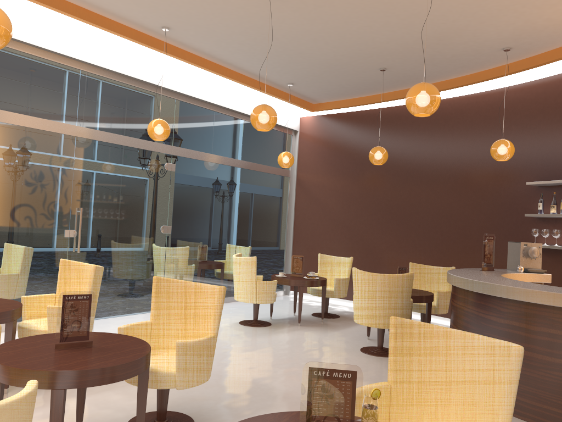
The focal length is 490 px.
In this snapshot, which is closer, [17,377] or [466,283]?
[17,377]

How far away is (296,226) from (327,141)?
6.23ft

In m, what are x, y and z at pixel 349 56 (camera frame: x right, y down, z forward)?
(1.01, -2.26, 7.15)

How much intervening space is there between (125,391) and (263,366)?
4.89 ft

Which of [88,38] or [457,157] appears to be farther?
[457,157]

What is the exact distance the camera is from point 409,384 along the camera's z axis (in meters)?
2.58

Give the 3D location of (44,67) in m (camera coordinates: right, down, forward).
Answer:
(-2.99, -1.81, 6.15)

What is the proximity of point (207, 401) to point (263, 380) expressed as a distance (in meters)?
0.76

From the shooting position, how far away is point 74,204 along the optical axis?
6528 mm

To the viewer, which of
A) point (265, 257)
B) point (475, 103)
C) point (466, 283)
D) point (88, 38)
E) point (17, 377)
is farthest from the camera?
point (265, 257)

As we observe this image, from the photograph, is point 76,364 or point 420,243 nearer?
point 76,364

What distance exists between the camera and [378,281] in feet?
18.4

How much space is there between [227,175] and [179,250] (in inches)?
66.6

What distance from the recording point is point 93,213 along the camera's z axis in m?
6.74

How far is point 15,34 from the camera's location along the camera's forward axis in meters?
5.79

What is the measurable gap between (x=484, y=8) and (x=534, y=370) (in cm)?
386

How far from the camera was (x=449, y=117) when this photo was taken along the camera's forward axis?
8260 mm

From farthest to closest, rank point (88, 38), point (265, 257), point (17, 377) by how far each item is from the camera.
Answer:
1. point (265, 257)
2. point (88, 38)
3. point (17, 377)

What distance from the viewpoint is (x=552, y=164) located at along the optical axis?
6772 millimetres

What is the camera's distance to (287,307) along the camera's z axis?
873 cm

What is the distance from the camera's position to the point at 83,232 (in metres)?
6.64

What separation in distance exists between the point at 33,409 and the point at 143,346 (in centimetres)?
82

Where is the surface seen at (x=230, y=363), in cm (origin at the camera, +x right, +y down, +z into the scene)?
(-53, 160, 510)
